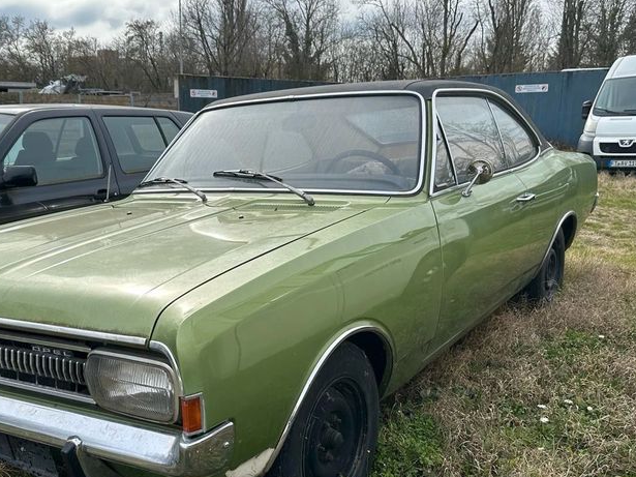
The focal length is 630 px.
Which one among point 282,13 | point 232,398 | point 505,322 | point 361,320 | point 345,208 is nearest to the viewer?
point 232,398

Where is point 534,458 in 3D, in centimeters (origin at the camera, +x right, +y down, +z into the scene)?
(94, 96, 278)

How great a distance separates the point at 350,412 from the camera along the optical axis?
97.8 inches

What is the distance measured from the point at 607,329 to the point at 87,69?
142 ft

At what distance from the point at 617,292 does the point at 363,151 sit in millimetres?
3014

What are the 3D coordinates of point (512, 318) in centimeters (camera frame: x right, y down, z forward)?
(133, 56, 447)

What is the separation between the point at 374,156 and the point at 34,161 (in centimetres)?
281

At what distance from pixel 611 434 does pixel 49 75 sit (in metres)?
43.7

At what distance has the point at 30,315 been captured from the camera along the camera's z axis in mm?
1908

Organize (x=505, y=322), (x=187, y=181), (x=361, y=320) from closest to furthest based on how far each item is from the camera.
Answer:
(x=361, y=320)
(x=187, y=181)
(x=505, y=322)

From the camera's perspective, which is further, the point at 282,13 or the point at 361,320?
the point at 282,13

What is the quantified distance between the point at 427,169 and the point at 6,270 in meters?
1.91

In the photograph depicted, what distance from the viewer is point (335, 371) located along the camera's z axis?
7.47 feet

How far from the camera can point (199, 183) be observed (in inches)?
132

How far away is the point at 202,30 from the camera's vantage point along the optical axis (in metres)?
37.4

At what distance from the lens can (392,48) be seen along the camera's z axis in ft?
103

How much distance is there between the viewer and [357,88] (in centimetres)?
346

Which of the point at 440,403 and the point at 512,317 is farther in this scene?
the point at 512,317

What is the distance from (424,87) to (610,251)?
14.7 ft

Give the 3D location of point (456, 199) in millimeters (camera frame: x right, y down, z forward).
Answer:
(677, -189, 3213)

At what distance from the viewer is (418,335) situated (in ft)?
9.27

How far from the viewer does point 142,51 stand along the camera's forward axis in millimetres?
42512

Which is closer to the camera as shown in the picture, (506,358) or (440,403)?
(440,403)
